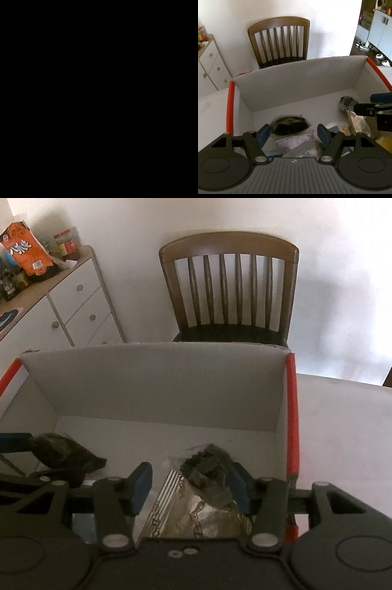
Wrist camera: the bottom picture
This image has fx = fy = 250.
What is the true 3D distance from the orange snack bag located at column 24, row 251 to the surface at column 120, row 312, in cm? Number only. 50.6
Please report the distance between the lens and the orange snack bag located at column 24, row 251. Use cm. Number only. 60.1
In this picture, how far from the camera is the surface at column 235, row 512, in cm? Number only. 16.6
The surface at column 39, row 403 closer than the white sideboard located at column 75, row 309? Yep.
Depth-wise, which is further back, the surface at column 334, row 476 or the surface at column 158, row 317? surface at column 158, row 317
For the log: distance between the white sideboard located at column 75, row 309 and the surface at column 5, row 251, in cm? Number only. 42.8
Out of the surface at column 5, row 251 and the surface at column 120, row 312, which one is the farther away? surface at column 120, row 312
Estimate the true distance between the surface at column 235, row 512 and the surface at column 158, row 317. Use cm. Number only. 96.2
